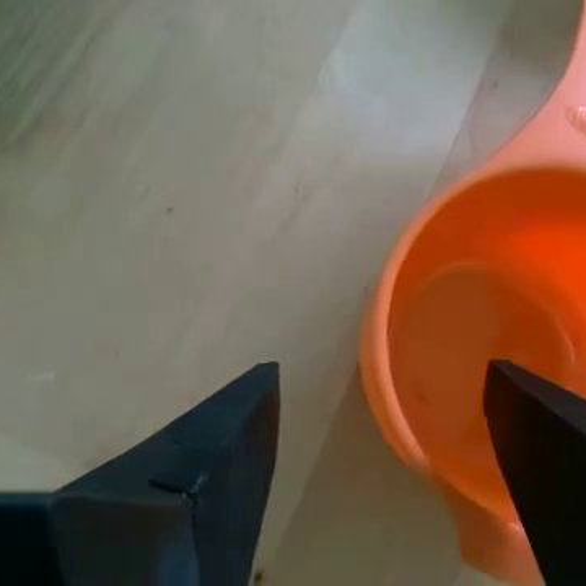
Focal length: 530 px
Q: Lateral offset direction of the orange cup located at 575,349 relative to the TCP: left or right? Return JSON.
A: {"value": "right"}
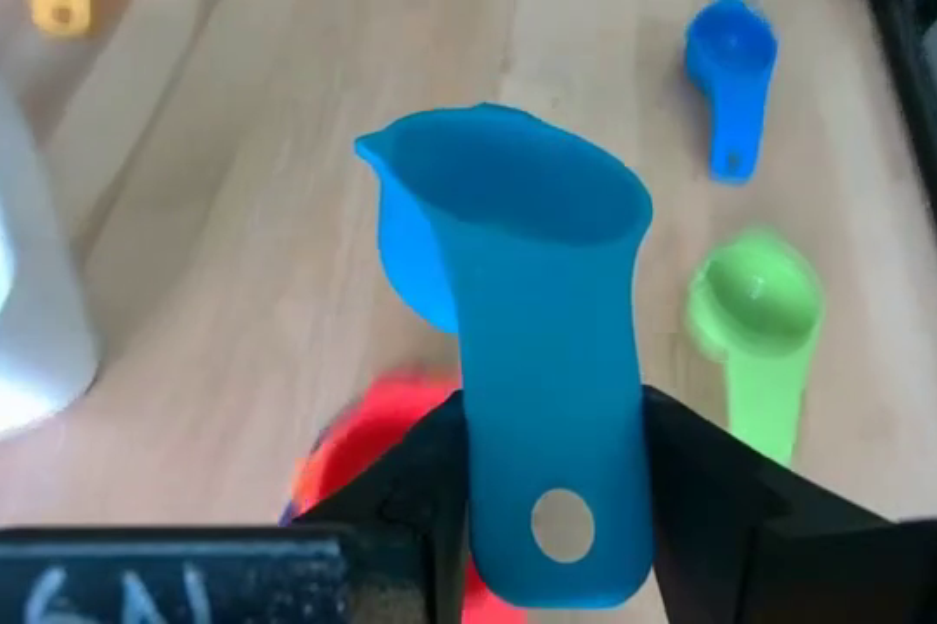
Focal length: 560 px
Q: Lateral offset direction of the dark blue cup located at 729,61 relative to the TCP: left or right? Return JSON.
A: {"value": "right"}
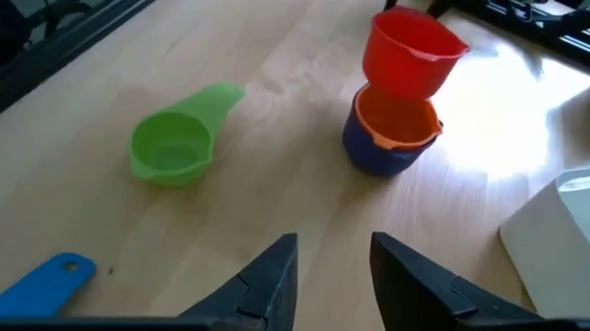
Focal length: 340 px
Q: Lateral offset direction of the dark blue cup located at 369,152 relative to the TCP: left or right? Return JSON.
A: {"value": "right"}
